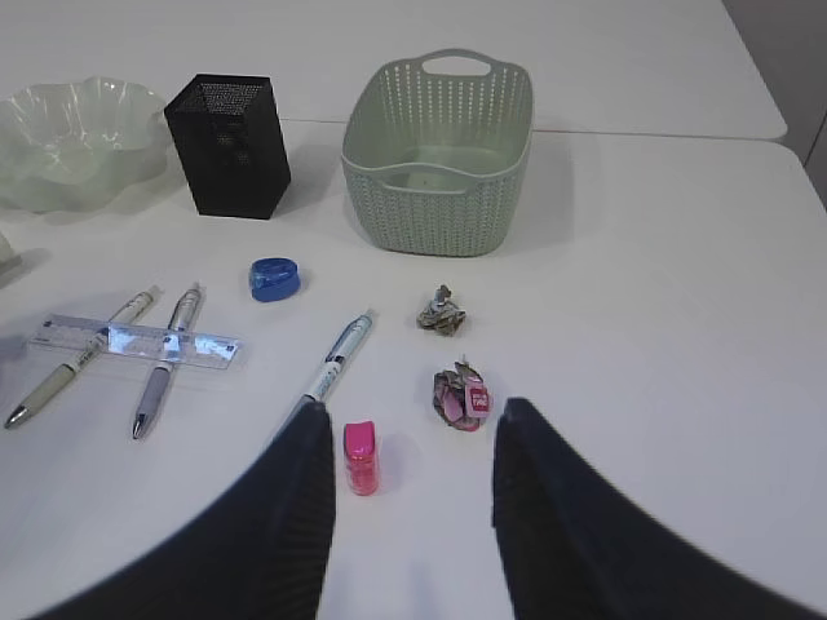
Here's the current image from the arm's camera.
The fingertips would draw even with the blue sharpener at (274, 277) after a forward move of 0.370 metres.
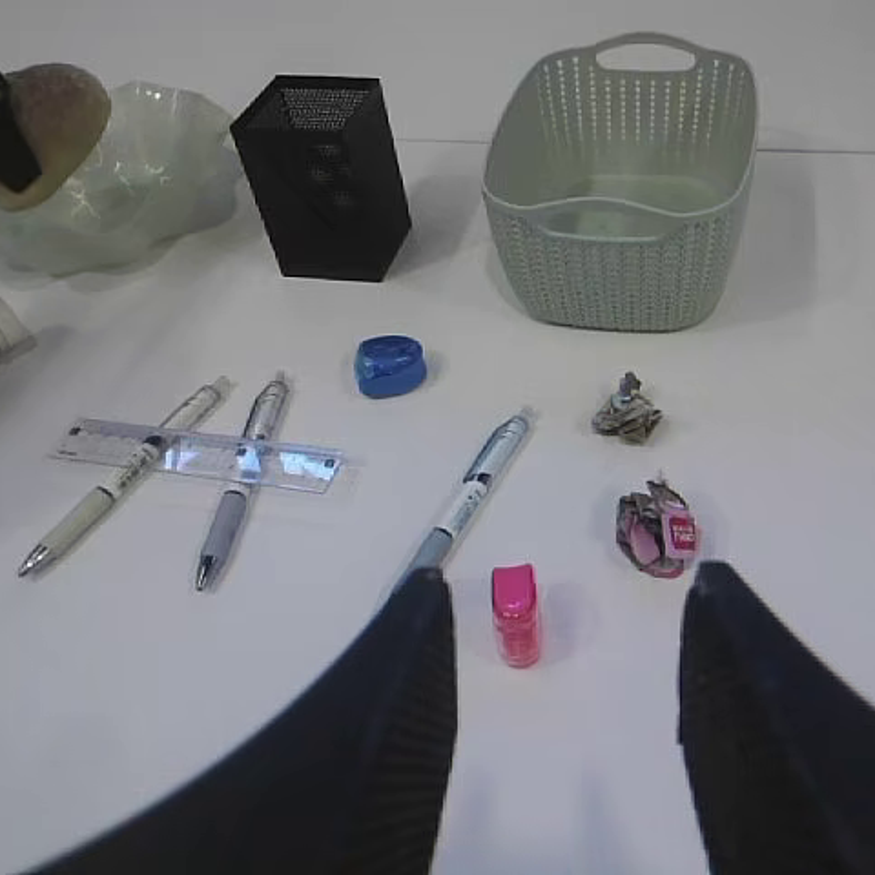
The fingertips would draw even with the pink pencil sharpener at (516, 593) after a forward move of 0.208 metres.
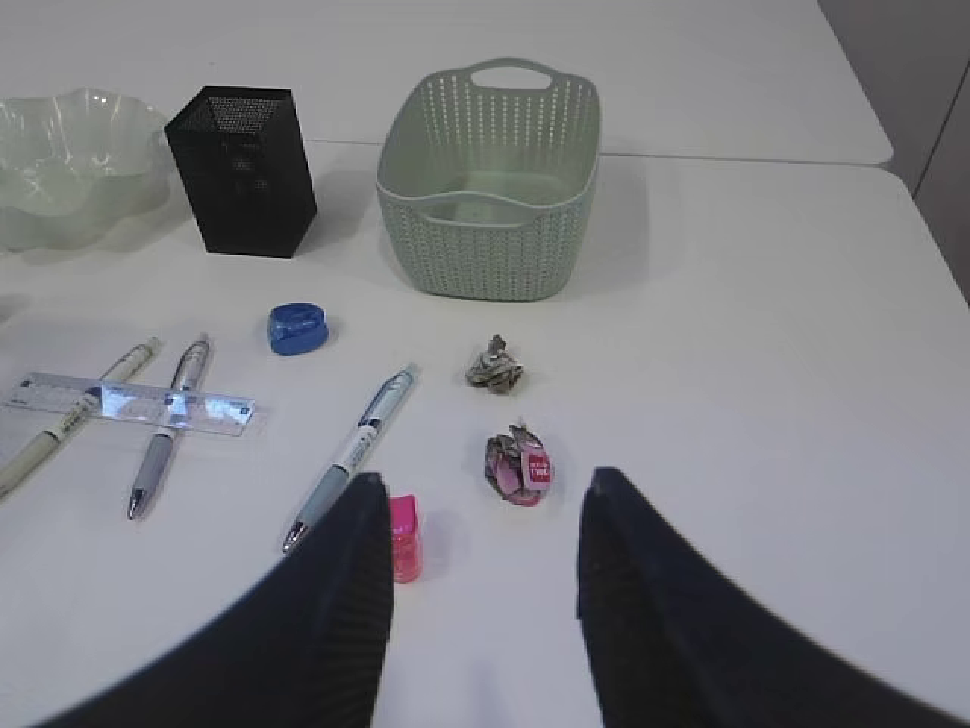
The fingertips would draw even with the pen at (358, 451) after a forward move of 0.277 metres.
